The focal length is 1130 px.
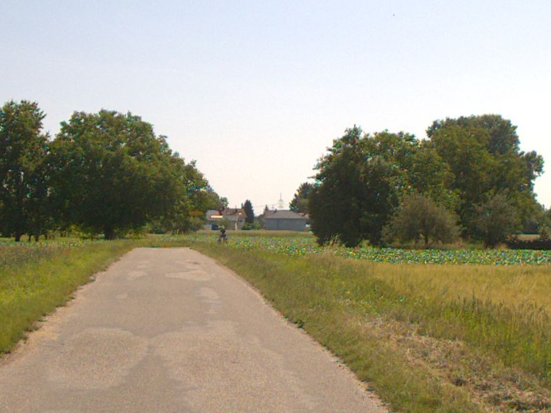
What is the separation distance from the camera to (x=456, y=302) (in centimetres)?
1520

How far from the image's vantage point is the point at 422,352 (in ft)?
39.3

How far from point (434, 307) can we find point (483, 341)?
3.62 meters

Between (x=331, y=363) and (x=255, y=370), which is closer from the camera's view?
(x=255, y=370)

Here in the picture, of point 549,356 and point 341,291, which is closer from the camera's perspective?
point 549,356

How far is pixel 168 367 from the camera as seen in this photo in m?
11.0

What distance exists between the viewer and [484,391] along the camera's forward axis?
9696mm

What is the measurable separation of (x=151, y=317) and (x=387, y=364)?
619 cm

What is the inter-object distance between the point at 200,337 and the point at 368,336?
2.17m

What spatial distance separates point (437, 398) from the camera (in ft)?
29.8

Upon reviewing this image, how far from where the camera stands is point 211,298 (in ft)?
67.6

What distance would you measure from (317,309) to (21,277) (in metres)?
8.71

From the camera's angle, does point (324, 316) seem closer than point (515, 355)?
No

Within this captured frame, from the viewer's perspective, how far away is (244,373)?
10913 mm

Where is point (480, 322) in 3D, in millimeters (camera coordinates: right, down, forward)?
(2385, 1295, 13309)

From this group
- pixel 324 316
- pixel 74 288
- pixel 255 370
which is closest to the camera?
pixel 255 370

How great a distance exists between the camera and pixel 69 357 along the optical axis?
12.3m

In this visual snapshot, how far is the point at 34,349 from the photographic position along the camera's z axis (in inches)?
523

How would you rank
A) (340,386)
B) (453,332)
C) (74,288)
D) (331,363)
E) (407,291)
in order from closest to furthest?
1. (340,386)
2. (331,363)
3. (453,332)
4. (407,291)
5. (74,288)

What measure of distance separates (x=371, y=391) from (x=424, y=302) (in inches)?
265

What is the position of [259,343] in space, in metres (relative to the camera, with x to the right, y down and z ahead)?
(-0.19, 1.55, 13.44)

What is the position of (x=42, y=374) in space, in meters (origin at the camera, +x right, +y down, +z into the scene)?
(-2.24, 1.53, 10.73)

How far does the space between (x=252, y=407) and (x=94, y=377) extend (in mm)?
2167
